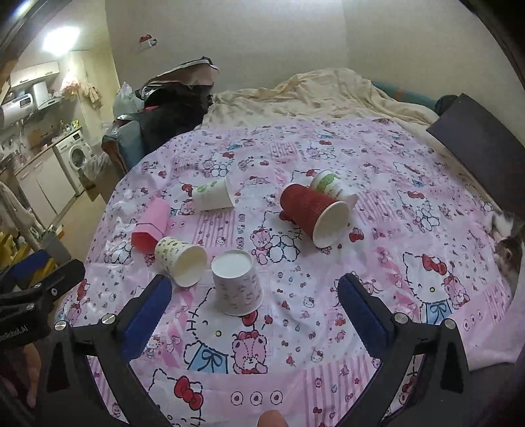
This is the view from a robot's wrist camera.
<question>How far from the camera would you say the red cup at x=312, y=213 is? Reply in plain English.</question>
<answer>It's about 31.0 cm away.</answer>
<question>quick check: the green-labelled cup at x=331, y=186 or the white patterned paper cup at x=238, y=286 closer to cam? Reply in plain English.</question>
<answer>That's the white patterned paper cup.</answer>
<question>From where the camera stands, is the beige blanket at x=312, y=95 or the yellow-patterned cup at x=180, y=259 closer? Reply in plain English.</question>
<answer>The yellow-patterned cup is closer to the camera.</answer>
<question>Of the pink hexagonal cup at x=151, y=227 and the pink cartoon bedspread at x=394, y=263, which has the smaller depth? Reply in plain English.</question>
<answer>The pink cartoon bedspread, I think.</answer>
<question>How wide is the white patterned paper cup at x=238, y=286, for grasping purposes? Reply in plain English.</question>
<answer>Just about 5.6 cm.</answer>
